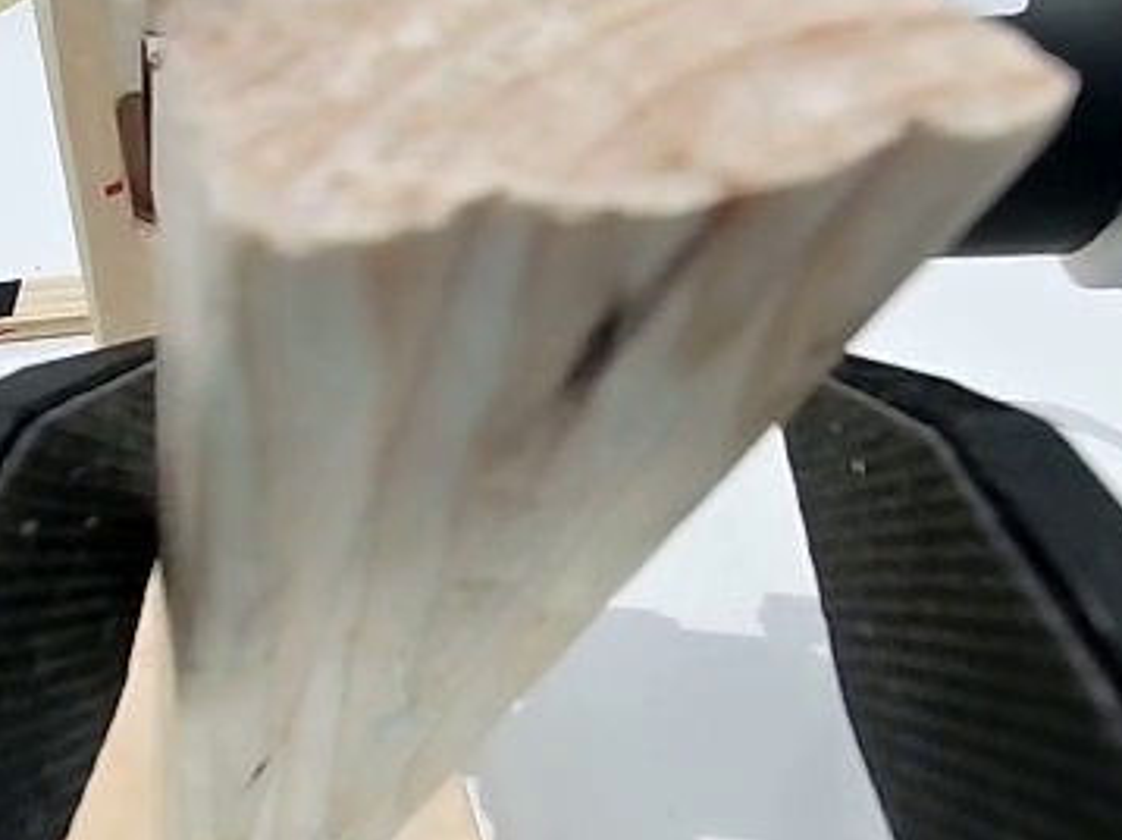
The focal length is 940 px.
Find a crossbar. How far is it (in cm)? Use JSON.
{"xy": [493, 380], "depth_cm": 6.3}
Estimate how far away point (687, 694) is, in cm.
25.4
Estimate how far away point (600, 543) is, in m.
0.08
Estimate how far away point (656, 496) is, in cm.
7.5
